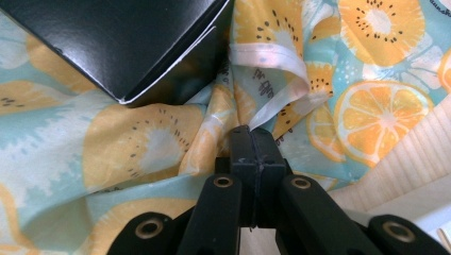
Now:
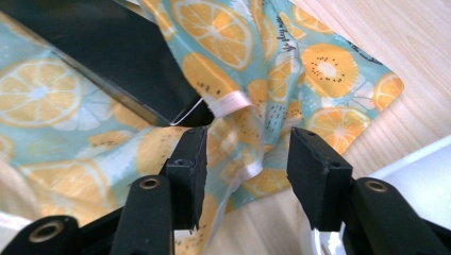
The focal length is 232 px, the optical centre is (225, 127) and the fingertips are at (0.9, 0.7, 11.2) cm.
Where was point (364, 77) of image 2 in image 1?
[431, 37]
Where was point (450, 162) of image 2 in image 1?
out of view
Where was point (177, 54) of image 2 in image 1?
out of view
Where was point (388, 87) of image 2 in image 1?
out of view
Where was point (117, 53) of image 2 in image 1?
out of view
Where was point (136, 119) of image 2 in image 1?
[74, 74]
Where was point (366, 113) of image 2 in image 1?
[428, 94]
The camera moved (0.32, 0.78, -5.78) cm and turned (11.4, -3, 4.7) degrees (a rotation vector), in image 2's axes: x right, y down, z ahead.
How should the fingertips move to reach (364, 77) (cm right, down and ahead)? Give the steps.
In image 1: (431, 37)
Lens distortion: small
Without the rotation = (431, 37) rotated by (-11.4, 3, -4.7) degrees = (433, 68)
Shift in x = 433 - 364 = 69 px
Pixels from centre = 433 - 225 = 208 px
Depth = (focal length * move right - pixels from centre * move ahead) / shift = (232 * 0.32 - 208 * (-5.78)) / 69 = (74.24 - (-1202.24)) / 69 = 1276.48 / 69 = 18.5 cm
Right of the camera = (x - centre x) * depth / focal length = (364 - 225) * 18.5 / 232 = 11.1 cm
Down from the camera = (y - centre y) * depth / focal length = (77 - 127) * 18.5 / 232 = -4.0 cm
From the fingertips = (right, down, depth) - fingertips = (11.1, -4.0, 18.5) - (0.9, 0.7, 11.2) = (10.2, -4.7, 7.3) cm
If I closed now, would that point be between the fingertips? no
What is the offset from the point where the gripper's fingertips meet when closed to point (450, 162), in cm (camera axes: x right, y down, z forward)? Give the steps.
In image 1: out of view, so can't triangulate
Depth by eye ≈ 16.7 cm
Right of the camera = (x - centre x) * depth / focal length = (450 - 225) * 16.7 / 232 = 16.2 cm
Down from the camera = (y - centre y) * depth / focal length = (162 - 127) * 16.7 / 232 = 2.5 cm
From the fingertips = (right, down, depth) - fingertips = (16.2, 2.5, 16.7) - (0.9, 0.7, 11.2) = (15.3, 1.8, 5.5) cm
If I closed now, would that point be between the fingertips? no
